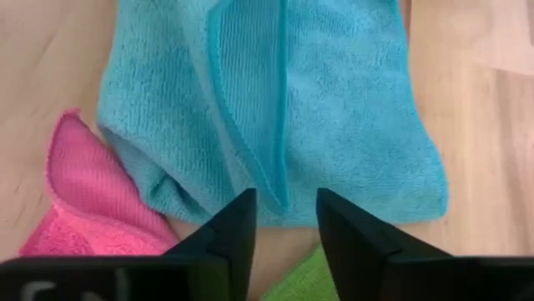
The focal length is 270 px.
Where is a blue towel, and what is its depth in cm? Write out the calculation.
Pixel: (256, 97)
Edges: (98, 113), (416, 113)
Apparent span = 416 - 98 = 318 px
Physical span ~ 17.4 cm
Depth = focal length * physical span / apparent span = 270 * 17.4 / 318 = 14.8 cm
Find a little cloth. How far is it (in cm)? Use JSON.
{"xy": [306, 285], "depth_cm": 12.9}
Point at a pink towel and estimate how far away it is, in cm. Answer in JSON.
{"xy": [98, 221], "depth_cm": 12.3}
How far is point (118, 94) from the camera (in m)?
0.129
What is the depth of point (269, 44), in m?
0.171
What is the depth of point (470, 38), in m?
0.199
